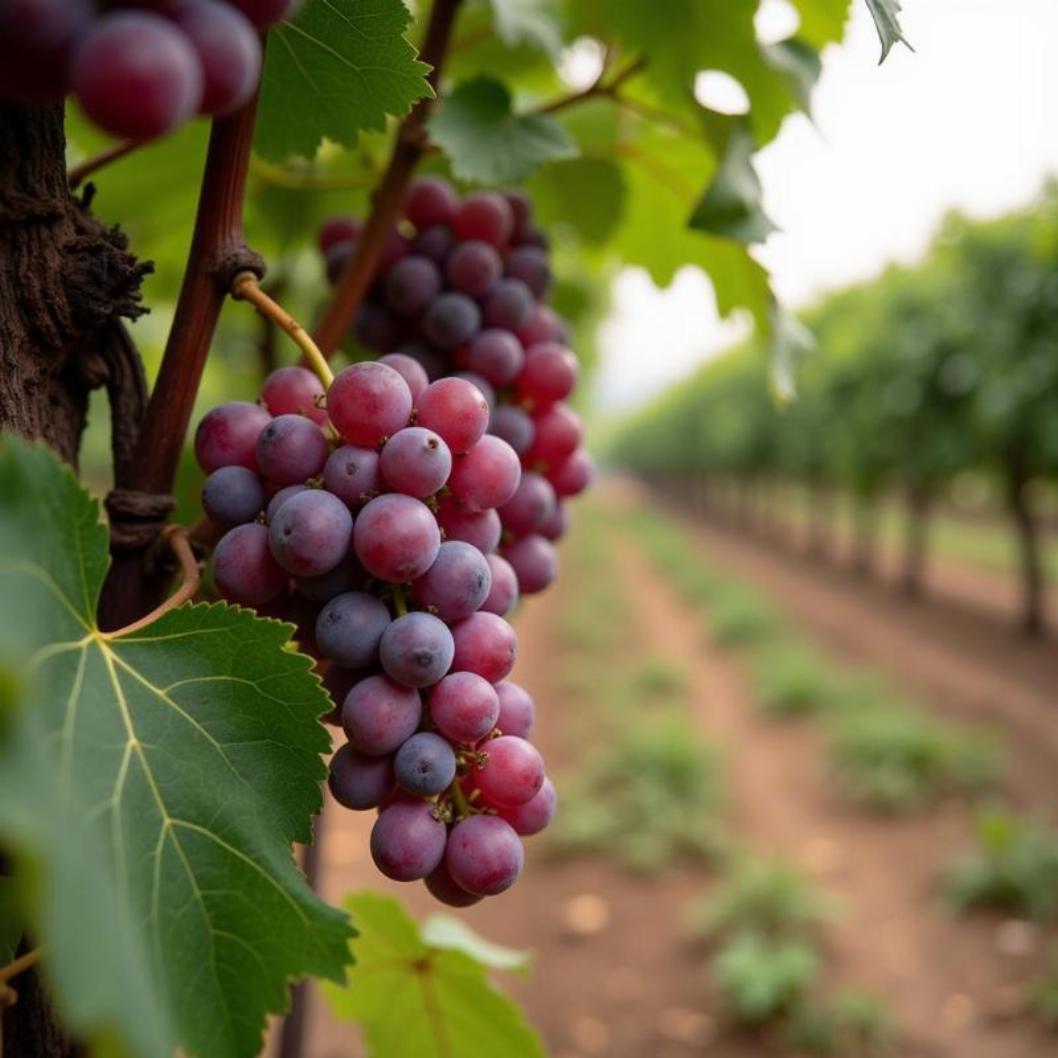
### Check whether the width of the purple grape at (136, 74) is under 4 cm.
yep

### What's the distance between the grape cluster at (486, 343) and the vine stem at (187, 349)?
Around 11.6 cm.

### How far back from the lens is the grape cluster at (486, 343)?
The grape cluster at (486, 343) sits about 45.3 cm away.

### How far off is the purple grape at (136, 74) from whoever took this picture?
Depth: 26.9 cm.

